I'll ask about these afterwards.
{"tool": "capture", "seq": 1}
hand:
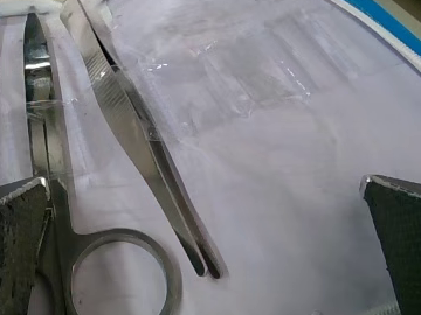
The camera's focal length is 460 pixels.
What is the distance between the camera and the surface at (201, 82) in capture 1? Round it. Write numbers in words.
thirteen centimetres

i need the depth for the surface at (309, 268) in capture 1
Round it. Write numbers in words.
nine centimetres

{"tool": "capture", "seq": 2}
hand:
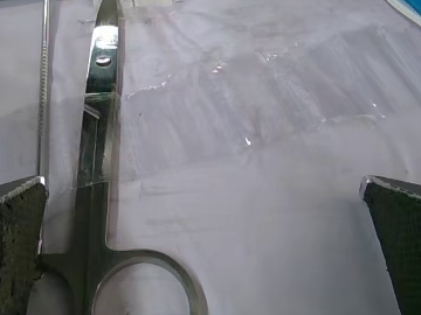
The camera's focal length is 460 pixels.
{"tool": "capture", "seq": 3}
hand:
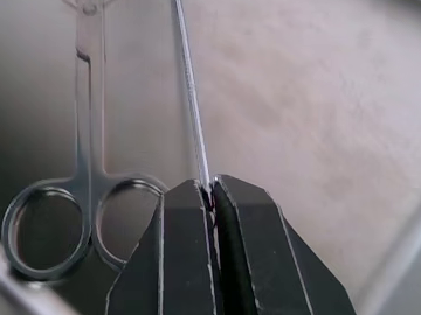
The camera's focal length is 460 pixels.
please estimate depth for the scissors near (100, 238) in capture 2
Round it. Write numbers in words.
ten centimetres

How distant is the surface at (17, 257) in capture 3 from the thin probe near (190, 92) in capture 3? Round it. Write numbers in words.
seven centimetres

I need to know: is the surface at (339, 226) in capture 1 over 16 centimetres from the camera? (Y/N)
N

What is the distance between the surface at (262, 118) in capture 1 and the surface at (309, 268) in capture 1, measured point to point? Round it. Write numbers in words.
four centimetres

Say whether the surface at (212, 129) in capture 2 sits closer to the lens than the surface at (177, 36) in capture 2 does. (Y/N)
Y

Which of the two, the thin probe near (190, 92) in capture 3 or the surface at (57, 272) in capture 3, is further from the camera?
the thin probe near (190, 92) in capture 3

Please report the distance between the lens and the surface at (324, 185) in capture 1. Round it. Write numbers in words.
eleven centimetres

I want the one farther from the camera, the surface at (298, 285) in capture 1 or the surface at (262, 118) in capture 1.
the surface at (262, 118) in capture 1

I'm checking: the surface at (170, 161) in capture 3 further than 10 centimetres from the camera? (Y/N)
Y

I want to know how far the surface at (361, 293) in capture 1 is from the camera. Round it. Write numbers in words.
nine centimetres

